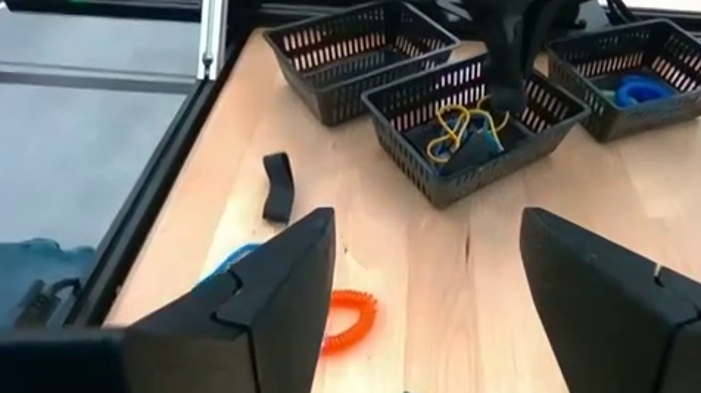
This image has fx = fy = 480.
Prompt: The orange coil: left or right of the hand?
A) right B) left
Response: B

Prompt: How much more forward travel do the fingers need to be level with the orange coil?
A) 8 centimetres B) 4 centimetres C) 31 centimetres D) 16 centimetres
Response: D

Prompt: Robot, how far up or down in your own frame do you need to shift to line up with the orange coil?
A) up by 15 centimetres B) down by 15 centimetres
Response: B

